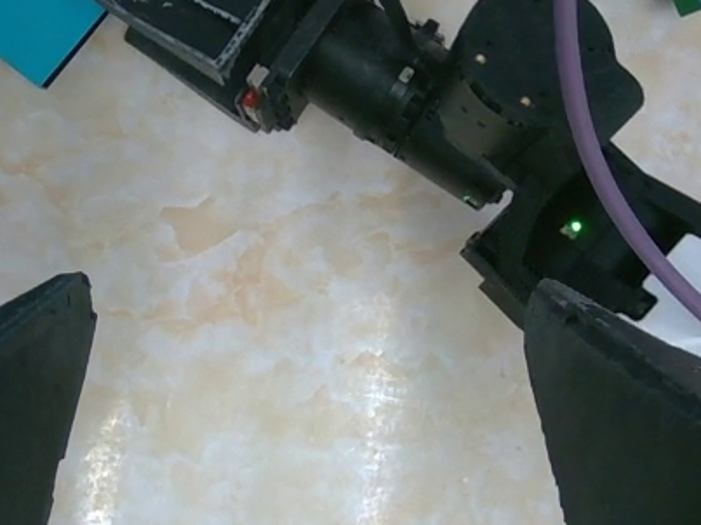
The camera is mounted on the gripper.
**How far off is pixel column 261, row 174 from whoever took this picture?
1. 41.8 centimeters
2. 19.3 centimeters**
1

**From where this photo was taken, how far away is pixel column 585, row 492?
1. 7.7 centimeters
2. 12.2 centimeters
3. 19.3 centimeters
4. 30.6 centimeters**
2

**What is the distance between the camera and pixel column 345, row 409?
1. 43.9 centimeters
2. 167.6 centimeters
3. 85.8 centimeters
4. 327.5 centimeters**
1

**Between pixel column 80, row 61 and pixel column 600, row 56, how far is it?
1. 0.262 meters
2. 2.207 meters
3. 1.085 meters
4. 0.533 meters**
1

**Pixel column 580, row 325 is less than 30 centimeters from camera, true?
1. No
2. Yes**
2

